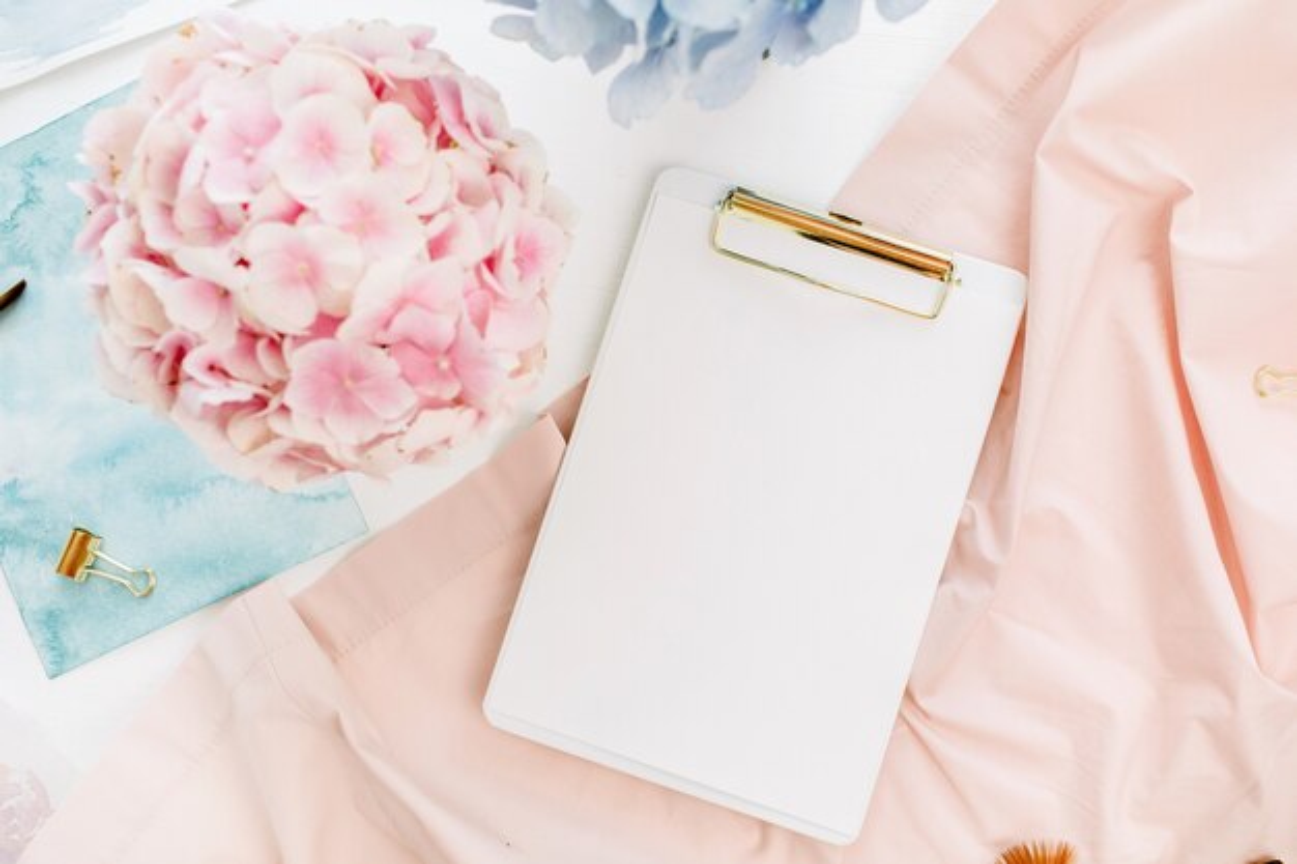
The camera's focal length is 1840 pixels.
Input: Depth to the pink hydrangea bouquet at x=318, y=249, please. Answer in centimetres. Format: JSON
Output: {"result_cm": 56.5}
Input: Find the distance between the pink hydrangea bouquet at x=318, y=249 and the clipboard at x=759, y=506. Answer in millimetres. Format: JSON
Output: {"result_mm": 270}
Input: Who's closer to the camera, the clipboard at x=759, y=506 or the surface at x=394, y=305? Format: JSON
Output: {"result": "surface at x=394, y=305"}
